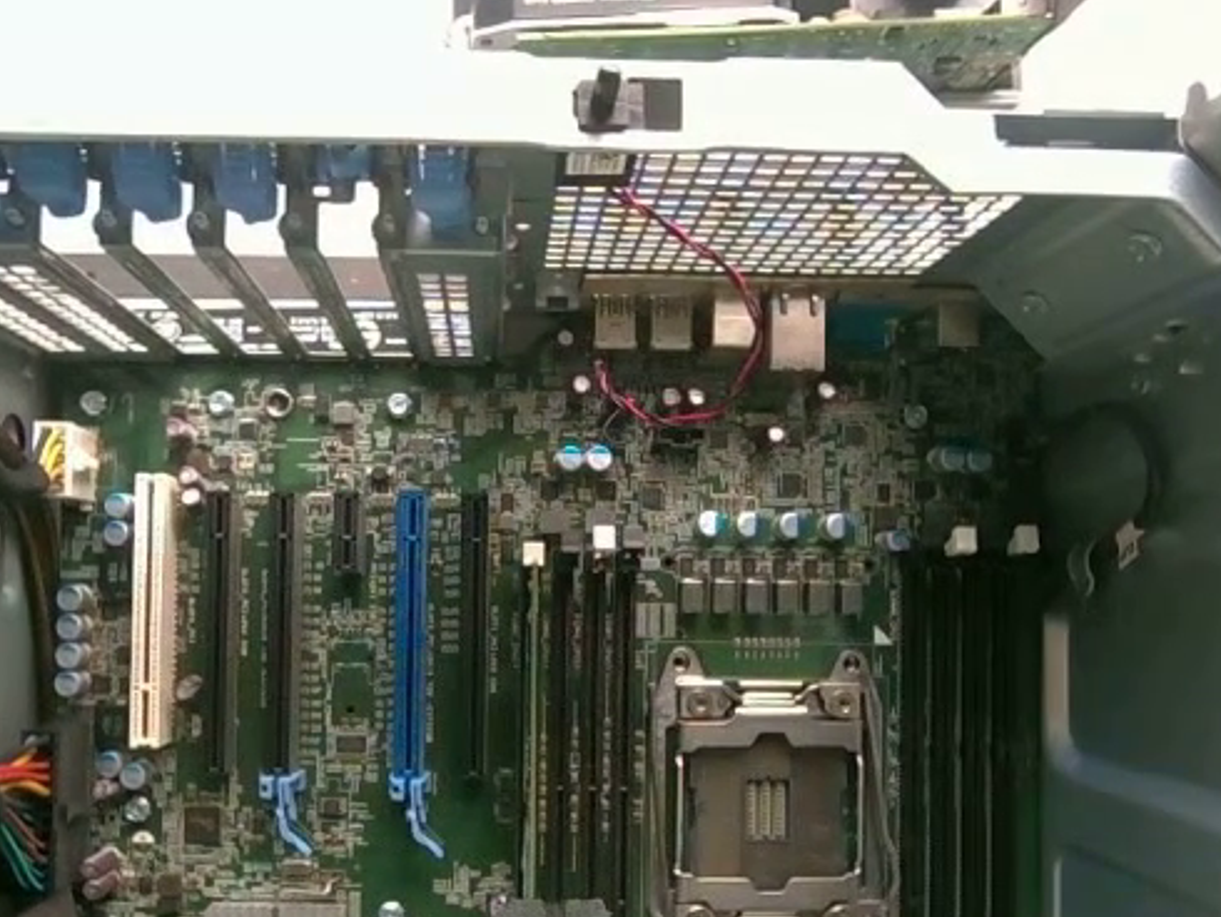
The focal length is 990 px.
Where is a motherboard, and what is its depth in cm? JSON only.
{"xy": [442, 651], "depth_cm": 32.2}
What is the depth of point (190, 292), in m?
0.253
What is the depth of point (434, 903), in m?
0.319
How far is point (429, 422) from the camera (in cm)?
32.4
